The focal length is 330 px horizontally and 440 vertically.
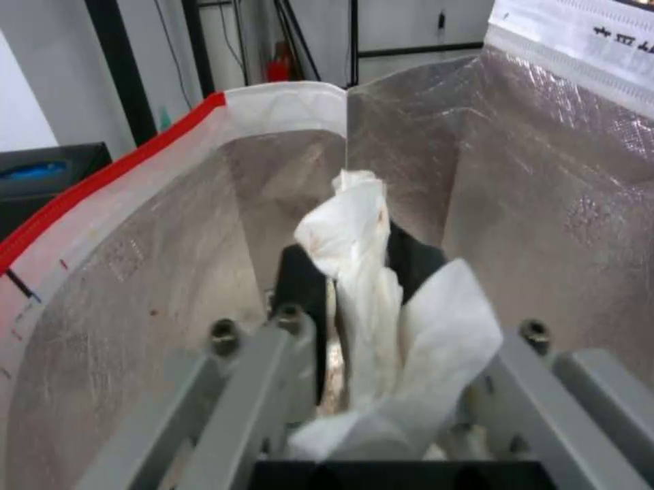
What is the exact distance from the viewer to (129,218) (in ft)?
0.646

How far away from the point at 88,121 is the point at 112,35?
16.0 cm

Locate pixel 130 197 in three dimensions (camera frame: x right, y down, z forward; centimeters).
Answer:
(-11.4, -2.1, 18.9)

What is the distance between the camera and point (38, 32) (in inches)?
23.47

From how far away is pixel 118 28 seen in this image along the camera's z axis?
2.127 feet

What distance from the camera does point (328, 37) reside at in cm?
265.9

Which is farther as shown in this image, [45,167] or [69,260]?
[45,167]

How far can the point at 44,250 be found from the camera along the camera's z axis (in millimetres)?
164

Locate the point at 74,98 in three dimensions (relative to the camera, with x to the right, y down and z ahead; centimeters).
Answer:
(-52.6, -23.1, 68.0)

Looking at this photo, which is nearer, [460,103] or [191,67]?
[460,103]

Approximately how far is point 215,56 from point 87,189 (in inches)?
61.57

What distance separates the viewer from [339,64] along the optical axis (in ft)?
9.110

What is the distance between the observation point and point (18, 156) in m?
0.617

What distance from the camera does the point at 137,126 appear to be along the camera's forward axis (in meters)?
0.763

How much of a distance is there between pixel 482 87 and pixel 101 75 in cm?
84.3

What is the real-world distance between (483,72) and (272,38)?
2604 mm
